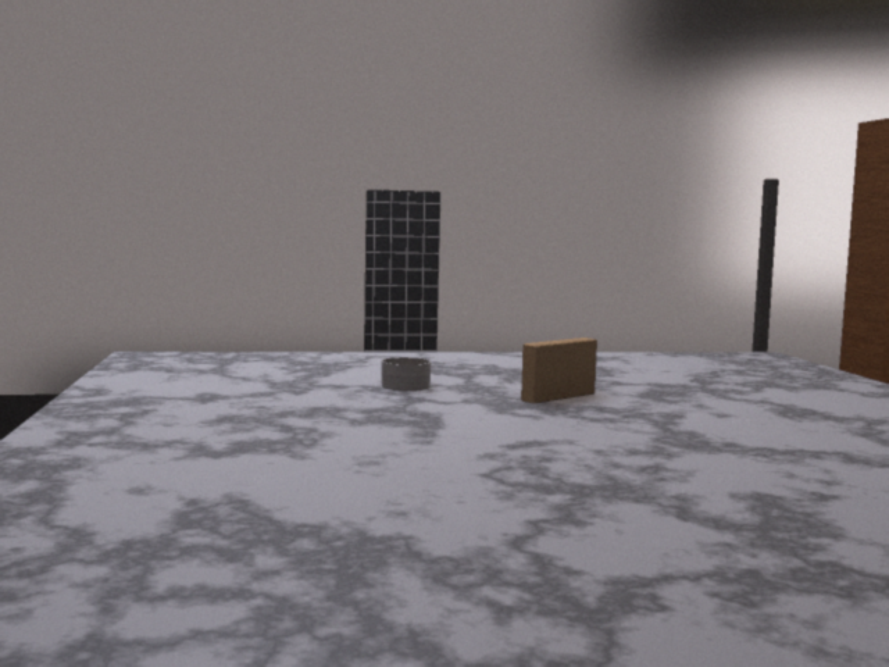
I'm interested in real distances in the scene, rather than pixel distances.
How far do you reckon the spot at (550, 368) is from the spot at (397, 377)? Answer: 12.6 centimeters
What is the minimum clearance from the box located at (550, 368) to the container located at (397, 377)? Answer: 8.5 centimeters
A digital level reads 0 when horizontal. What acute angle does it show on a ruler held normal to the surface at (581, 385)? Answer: 0 deg
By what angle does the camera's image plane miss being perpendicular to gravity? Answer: 83 deg
